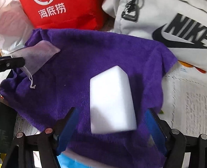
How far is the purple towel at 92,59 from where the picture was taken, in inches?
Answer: Roughly 8.4 inches
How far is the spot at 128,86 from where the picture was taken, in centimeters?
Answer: Roughly 13.3 centimeters
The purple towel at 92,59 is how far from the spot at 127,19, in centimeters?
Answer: Roughly 10.3 centimeters
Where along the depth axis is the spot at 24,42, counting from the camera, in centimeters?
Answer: Roughly 28.7 centimeters
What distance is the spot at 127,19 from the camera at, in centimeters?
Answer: Roughly 17.1 centimeters
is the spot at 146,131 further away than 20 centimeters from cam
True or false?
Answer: False
